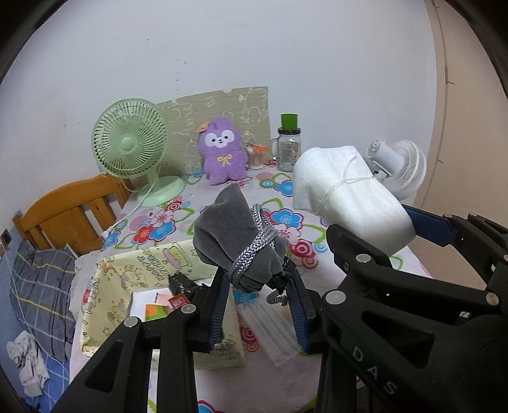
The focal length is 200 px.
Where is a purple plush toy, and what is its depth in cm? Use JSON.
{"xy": [222, 152], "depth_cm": 55.4}
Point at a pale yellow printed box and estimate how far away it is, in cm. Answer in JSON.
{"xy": [121, 286], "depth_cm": 25.2}
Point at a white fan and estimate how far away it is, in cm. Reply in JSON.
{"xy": [400, 165], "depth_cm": 62.5}
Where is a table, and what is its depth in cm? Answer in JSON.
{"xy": [152, 226], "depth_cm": 45.2}
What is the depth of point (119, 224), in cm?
47.4
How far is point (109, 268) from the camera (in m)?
0.23
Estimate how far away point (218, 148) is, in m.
0.55
